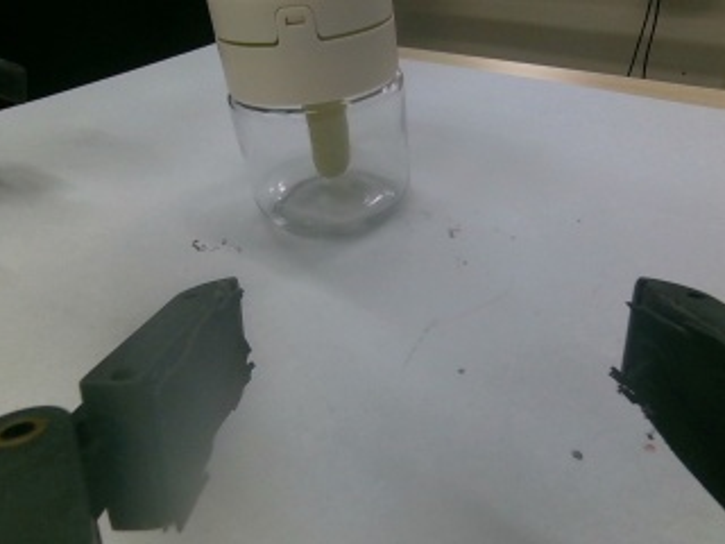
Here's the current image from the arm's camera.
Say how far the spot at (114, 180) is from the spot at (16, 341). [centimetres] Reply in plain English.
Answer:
The actual distance between the spot at (114, 180) and the spot at (16, 341) is close to 14.9 cm.
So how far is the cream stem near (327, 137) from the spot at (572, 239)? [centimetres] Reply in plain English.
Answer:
Straight-line distance, the cream stem near (327, 137) to the spot at (572, 239): 12.4 cm.
